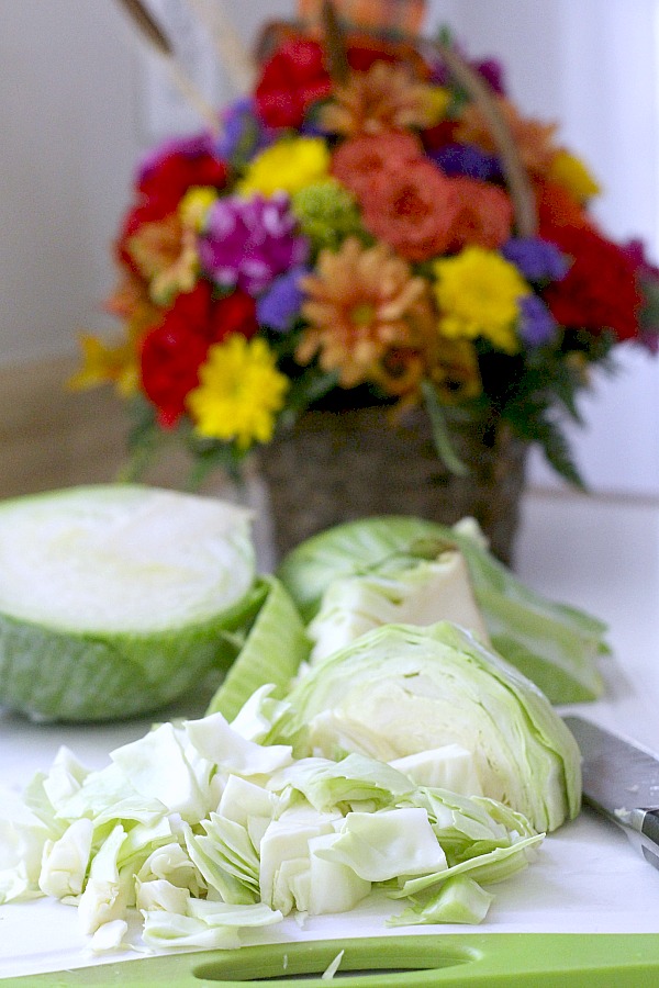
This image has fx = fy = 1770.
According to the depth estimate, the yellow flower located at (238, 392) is 108 centimeters from the camera.
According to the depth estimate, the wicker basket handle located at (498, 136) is 109 centimeters from the camera.
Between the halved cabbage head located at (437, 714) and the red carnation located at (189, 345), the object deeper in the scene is the red carnation.
